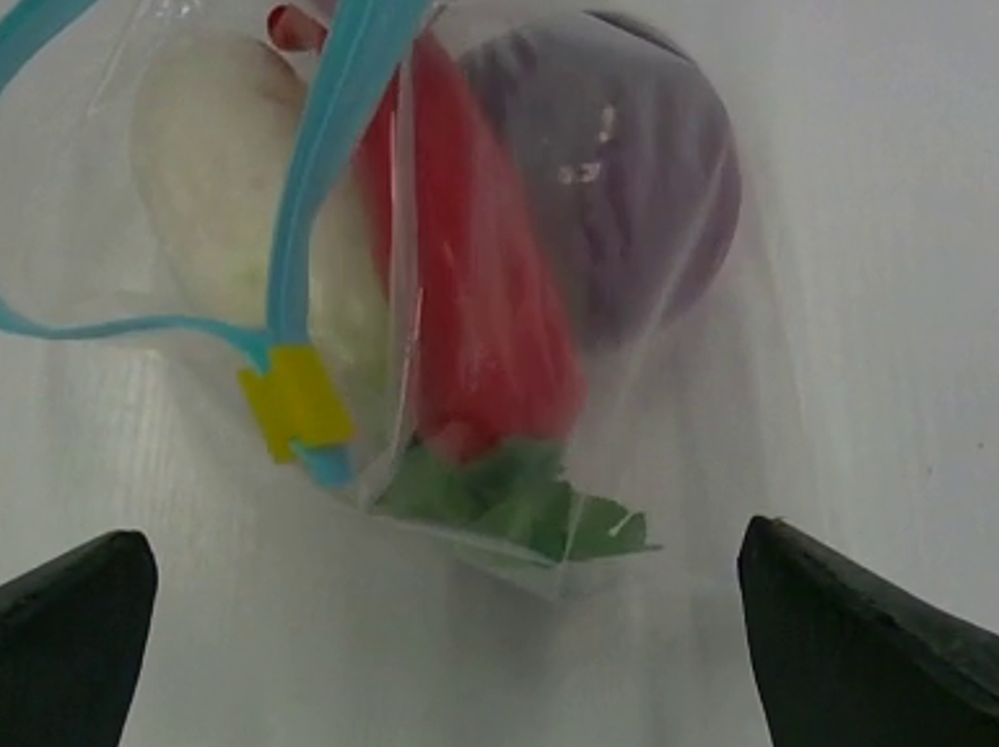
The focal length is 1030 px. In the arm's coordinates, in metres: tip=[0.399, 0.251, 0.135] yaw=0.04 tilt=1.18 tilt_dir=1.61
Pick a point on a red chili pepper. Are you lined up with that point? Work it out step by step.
Red chili pepper: at (494, 374)
Going straight down, the gripper lands at: (464, 632)
Gap right in the image ~ 0.007 m
Gap up in the image ~ 0.035 m
Image right, in the arm's axes = (cos(yaw), sin(yaw)) = (cos(0.04), sin(0.04)) = (0.999, 0.040)
Image up, in the arm's axes = (-sin(yaw), cos(yaw)) = (-0.040, 0.999)
Move = gap right * image right + gap up * image up = 0.007 * (0.999, 0.040) + 0.035 * (-0.040, 0.999) = (0.006, 0.035) m
New position = tip + move = (0.399, 0.251) + (0.006, 0.035) = (0.405, 0.286) m
Length of the move = sqrt(0.006**2 + 0.035**2) = 0.036 m
Lined up (within 0.02 m)? 0.036 >= 0.02, so no
